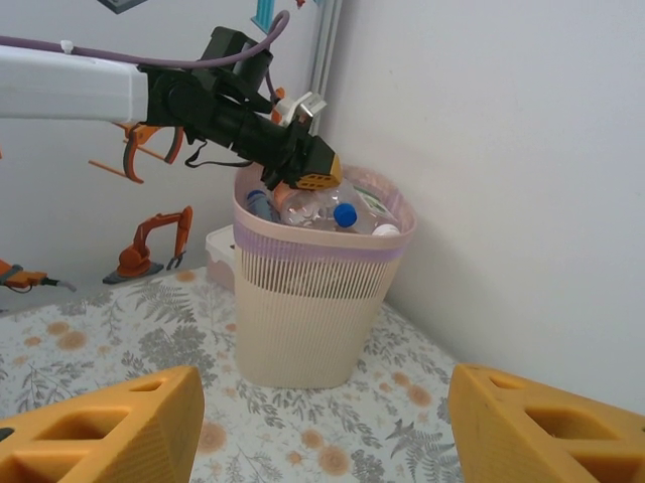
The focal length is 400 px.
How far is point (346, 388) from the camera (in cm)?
64.7
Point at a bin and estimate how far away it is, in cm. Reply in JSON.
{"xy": [302, 322], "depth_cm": 54.1}
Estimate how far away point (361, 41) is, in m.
0.841
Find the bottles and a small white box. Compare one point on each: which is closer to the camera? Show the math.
Bottles: at (338, 206), depth: about 55.0 cm
Small white box: at (222, 247), depth: about 79.0 cm
Compare the depths: 55.0 < 79.0
Closer: bottles
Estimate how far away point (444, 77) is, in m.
0.713
